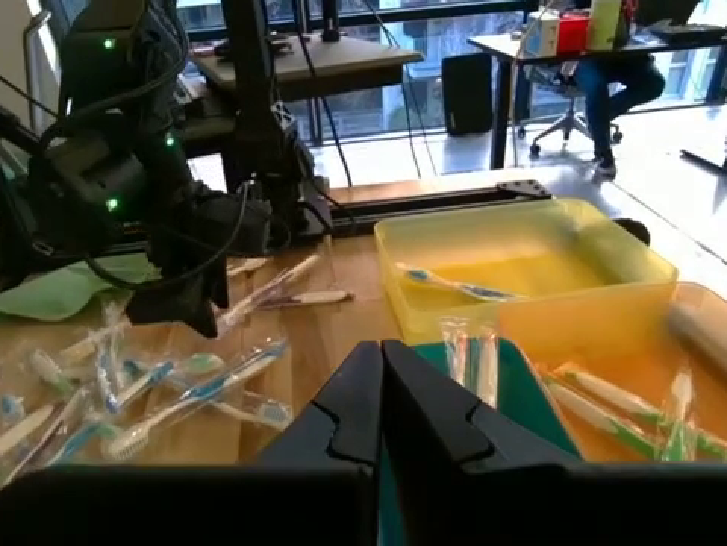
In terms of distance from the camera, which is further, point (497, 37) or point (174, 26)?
point (497, 37)

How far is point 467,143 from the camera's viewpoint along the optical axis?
353.6cm

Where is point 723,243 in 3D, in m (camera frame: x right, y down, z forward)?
(1.633, -0.134, 2.293)

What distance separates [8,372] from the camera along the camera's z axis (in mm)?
464

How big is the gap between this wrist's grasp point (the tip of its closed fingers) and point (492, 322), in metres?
0.328

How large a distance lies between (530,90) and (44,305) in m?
3.669

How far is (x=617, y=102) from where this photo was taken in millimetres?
3020

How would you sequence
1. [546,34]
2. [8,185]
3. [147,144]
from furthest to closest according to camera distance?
[546,34]
[8,185]
[147,144]

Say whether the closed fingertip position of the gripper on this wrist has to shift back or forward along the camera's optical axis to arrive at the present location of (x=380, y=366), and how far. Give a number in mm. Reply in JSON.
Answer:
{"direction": "back", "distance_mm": 20}

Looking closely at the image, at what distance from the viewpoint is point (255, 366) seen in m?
0.461

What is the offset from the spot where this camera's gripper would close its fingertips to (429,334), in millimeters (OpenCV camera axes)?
(51, 34, 314)

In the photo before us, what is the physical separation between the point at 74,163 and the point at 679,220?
2813 millimetres

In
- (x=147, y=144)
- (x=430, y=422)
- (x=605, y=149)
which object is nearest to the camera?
(x=430, y=422)

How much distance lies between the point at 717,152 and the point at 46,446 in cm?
378.7

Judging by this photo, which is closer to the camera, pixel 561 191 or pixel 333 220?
pixel 333 220

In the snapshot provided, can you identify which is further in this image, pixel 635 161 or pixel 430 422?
pixel 635 161

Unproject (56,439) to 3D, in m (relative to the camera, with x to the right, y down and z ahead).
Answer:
(-0.243, 0.131, 0.373)

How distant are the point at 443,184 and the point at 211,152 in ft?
1.630

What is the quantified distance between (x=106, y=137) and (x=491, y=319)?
332mm

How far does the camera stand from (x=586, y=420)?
391mm

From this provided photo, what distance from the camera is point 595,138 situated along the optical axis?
10.336 ft

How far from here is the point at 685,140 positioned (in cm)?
335.1

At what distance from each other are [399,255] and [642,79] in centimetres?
301.7

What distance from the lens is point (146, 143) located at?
35.9cm

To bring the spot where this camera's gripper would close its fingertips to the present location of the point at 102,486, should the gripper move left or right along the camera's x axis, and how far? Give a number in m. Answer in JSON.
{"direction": "left", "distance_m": 0.024}

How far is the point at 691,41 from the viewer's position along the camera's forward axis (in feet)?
7.224

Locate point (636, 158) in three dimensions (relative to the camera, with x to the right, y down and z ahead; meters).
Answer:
(1.771, -0.744, 3.254)
